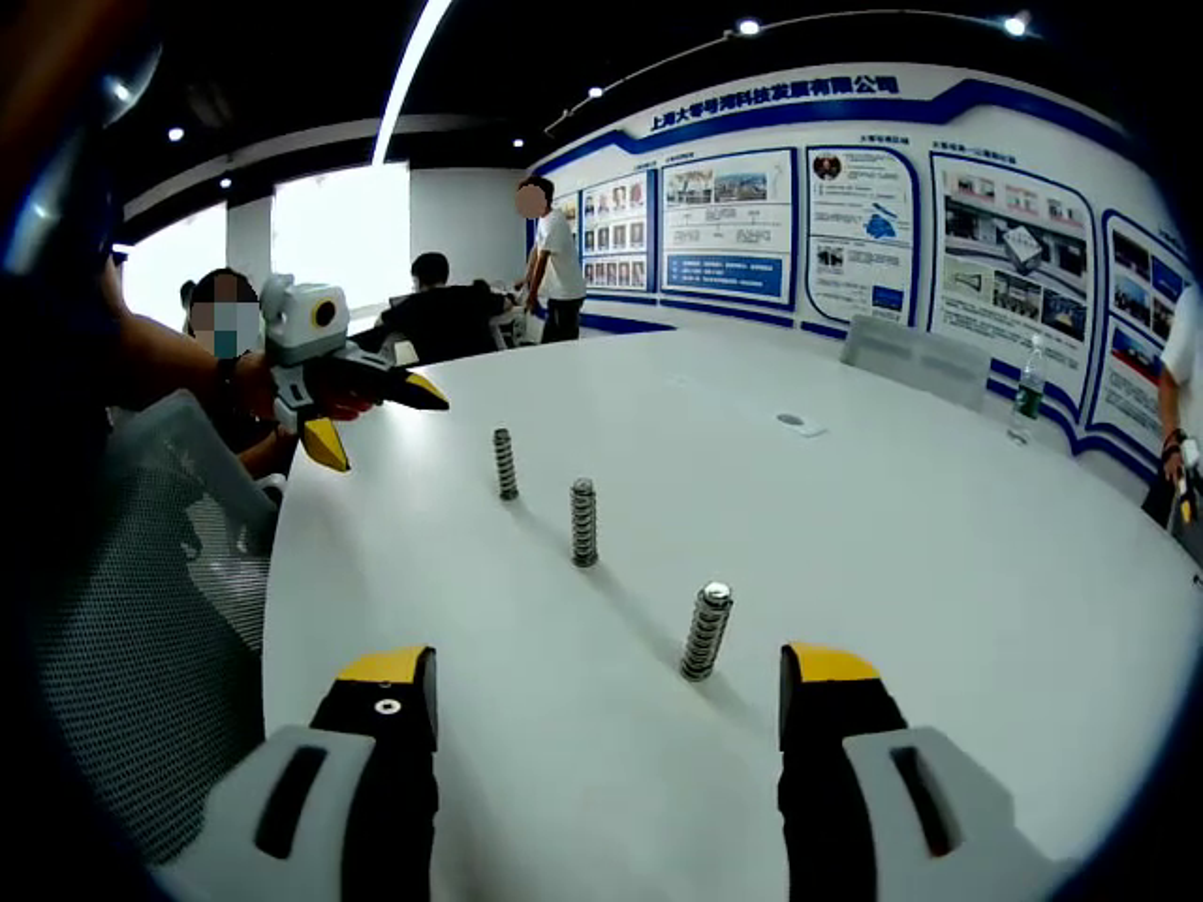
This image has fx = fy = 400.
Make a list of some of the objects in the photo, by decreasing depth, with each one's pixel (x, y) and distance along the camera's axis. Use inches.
- gray mesh chair: [944, 367]; 26.5 in
- metal spring: [500, 438]; 11.7 in
- metal spring: [583, 493]; 8.9 in
- metal spring: [715, 602]; 5.8 in

